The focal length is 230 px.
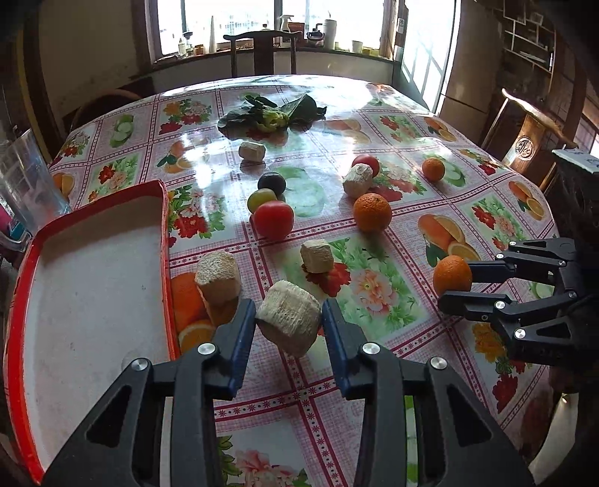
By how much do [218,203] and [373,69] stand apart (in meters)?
1.792

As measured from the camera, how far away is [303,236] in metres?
0.199

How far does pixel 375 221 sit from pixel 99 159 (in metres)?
0.421

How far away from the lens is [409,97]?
124.5 centimetres

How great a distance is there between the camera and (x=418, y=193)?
0.810ft

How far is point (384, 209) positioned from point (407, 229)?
0.046 meters

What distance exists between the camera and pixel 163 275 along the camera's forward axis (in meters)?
0.135

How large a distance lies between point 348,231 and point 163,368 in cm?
17.8

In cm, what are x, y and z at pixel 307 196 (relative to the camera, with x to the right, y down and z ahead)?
(2.0, -5.0, 23.2)

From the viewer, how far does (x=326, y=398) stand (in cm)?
11.8

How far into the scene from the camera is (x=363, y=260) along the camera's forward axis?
0.603 feet

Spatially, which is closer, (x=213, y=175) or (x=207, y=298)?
(x=207, y=298)

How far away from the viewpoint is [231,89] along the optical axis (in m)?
0.369

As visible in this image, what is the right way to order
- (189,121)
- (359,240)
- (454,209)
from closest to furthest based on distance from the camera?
(359,240)
(454,209)
(189,121)

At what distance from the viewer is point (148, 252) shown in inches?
7.11

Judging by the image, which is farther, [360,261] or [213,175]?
[213,175]

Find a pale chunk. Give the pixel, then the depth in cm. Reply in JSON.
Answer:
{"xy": [289, 322], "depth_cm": 10.8}

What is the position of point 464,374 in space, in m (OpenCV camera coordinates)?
(0.135, 0.099, 0.116)
